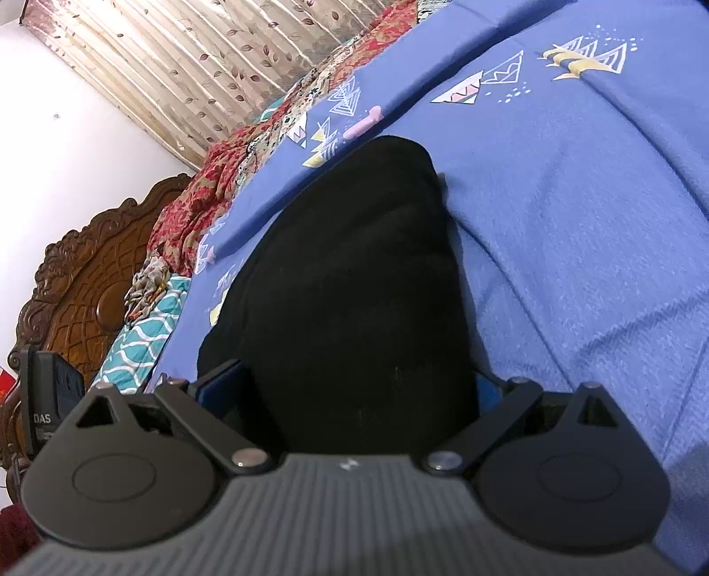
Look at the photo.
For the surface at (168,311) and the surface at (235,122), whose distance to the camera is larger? surface at (235,122)
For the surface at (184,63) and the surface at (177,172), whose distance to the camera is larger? surface at (177,172)
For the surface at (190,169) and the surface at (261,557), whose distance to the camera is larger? surface at (190,169)
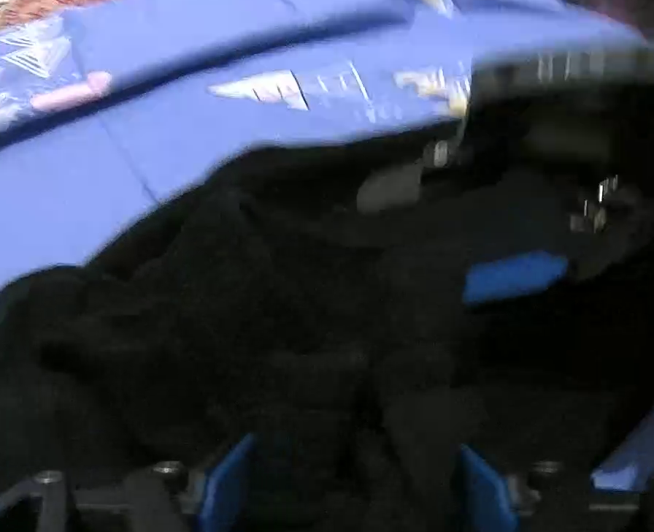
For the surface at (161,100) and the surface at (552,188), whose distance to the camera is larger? surface at (161,100)
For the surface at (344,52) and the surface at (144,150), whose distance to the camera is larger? surface at (344,52)
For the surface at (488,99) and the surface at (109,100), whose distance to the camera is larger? surface at (109,100)
